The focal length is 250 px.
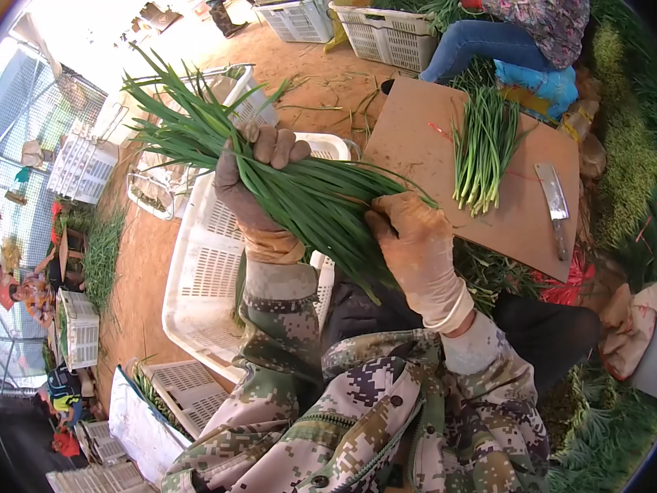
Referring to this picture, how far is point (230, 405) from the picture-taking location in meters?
0.222

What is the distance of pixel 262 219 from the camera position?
0.256m

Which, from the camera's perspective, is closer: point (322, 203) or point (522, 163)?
point (322, 203)

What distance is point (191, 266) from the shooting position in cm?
73.2

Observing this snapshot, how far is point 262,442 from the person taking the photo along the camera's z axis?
7.08 inches

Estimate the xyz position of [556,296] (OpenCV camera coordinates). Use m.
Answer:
(0.796, 0.174, 0.593)

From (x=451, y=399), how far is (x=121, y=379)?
1159 millimetres

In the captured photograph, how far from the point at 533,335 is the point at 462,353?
0.410m

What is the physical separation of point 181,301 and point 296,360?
1.929 feet

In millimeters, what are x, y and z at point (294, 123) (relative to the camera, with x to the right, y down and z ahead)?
(-154, -558, 1046)

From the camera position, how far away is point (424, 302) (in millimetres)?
239

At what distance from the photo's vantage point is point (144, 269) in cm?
125.5

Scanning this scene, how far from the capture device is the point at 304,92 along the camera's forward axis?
108.3cm

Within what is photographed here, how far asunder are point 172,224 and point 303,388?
1.275m

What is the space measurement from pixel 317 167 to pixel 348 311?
1.100ft

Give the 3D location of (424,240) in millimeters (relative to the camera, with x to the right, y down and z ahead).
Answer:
(88, -5, 220)

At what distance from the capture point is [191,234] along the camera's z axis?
71.5cm

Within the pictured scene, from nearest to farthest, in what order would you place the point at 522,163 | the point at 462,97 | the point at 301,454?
1. the point at 301,454
2. the point at 522,163
3. the point at 462,97

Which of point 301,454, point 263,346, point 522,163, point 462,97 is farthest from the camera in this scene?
point 462,97

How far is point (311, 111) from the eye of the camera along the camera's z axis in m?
1.043

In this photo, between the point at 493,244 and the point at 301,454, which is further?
the point at 493,244

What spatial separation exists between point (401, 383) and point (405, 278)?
0.120 metres

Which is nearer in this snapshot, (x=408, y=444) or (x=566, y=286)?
(x=408, y=444)
